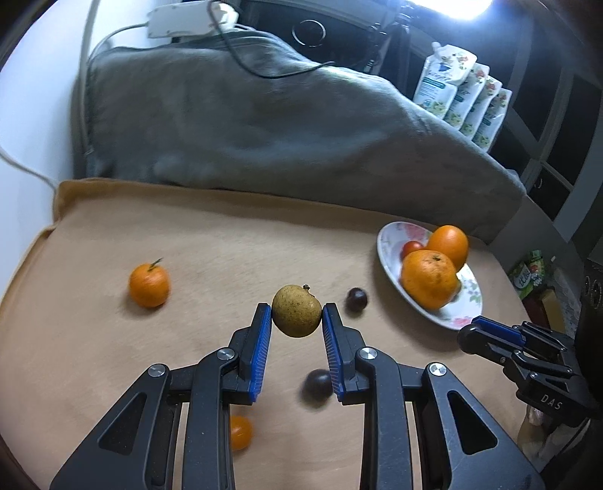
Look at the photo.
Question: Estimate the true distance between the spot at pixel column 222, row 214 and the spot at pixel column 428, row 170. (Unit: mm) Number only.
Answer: 286

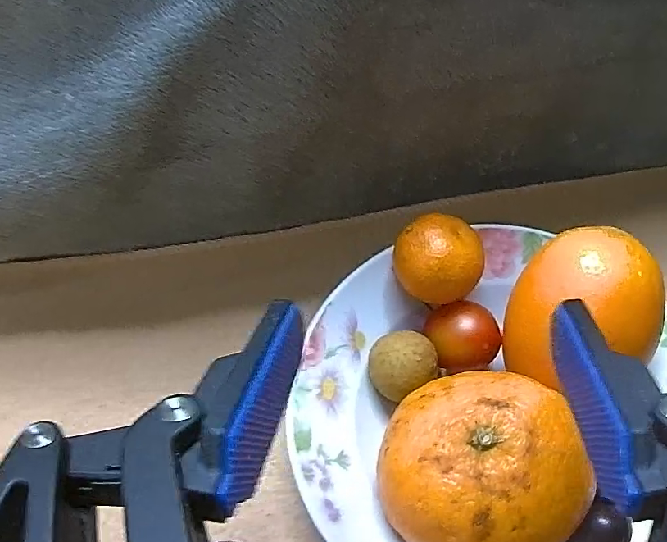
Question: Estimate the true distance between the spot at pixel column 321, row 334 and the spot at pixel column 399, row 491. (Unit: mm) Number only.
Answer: 69

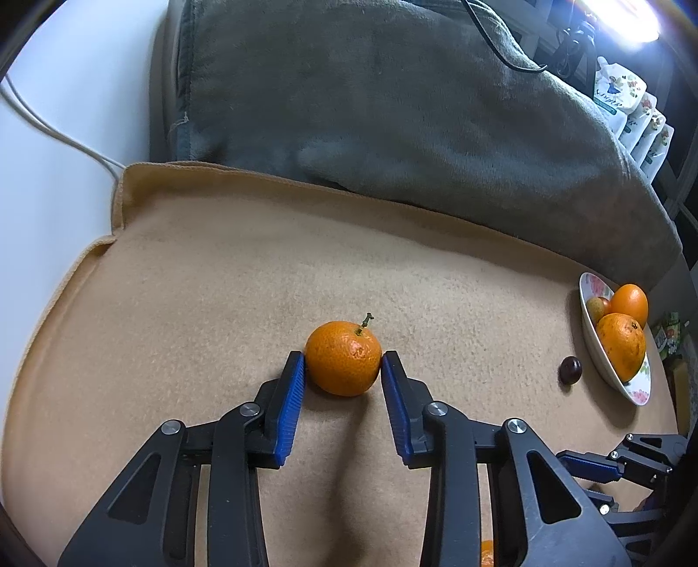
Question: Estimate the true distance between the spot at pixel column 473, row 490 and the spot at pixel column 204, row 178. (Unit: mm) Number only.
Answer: 229

